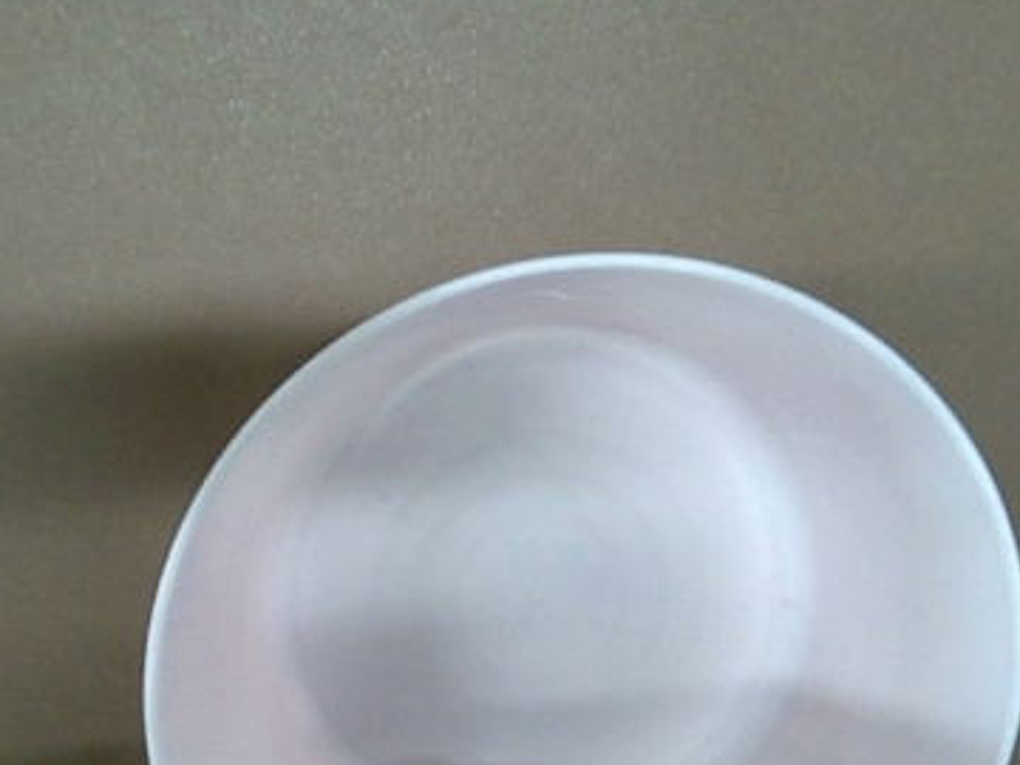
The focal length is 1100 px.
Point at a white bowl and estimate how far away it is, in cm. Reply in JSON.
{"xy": [602, 553], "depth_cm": 18.6}
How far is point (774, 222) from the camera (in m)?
0.18
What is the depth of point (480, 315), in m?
0.16
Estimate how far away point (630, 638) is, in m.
0.19
